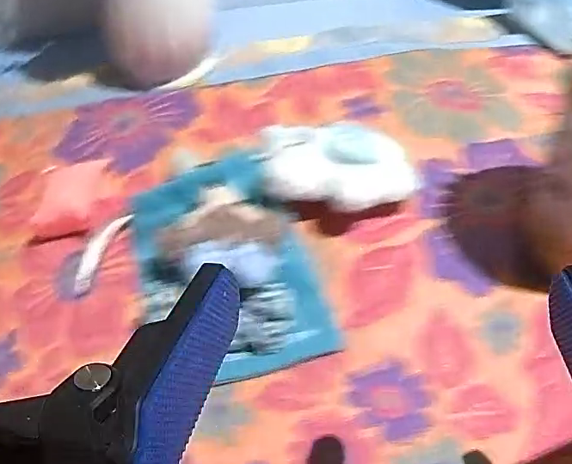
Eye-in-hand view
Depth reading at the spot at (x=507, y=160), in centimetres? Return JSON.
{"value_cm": 32.4}
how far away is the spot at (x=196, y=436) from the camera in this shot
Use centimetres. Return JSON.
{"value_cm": 23.5}
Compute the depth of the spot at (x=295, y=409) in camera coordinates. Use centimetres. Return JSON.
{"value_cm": 24.0}
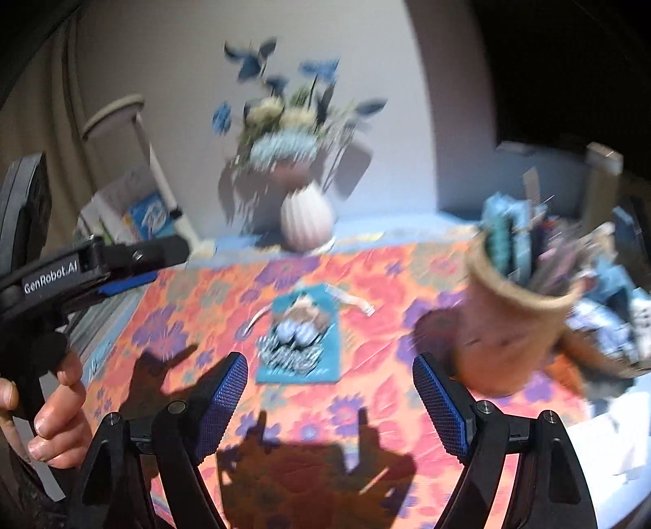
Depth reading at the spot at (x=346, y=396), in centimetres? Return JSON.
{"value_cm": 22.5}
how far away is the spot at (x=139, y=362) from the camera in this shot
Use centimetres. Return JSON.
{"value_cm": 32.3}
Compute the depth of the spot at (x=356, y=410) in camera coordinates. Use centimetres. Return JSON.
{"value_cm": 21.1}
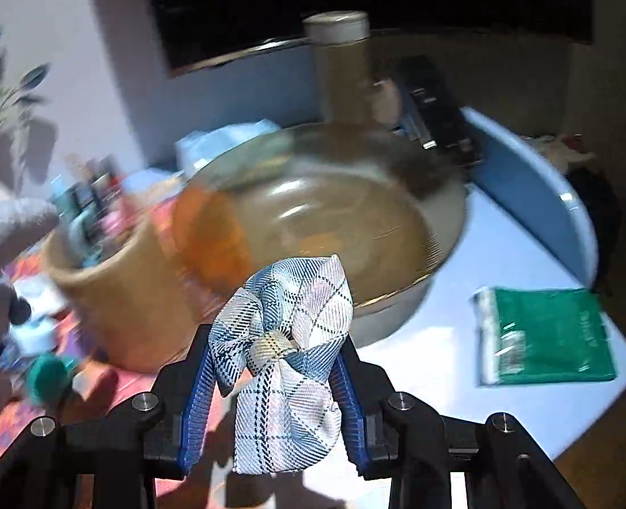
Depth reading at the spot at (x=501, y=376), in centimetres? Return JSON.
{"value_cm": 22.8}
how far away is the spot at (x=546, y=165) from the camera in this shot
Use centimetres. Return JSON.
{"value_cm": 30.4}
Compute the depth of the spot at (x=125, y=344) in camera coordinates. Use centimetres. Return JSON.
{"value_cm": 22.2}
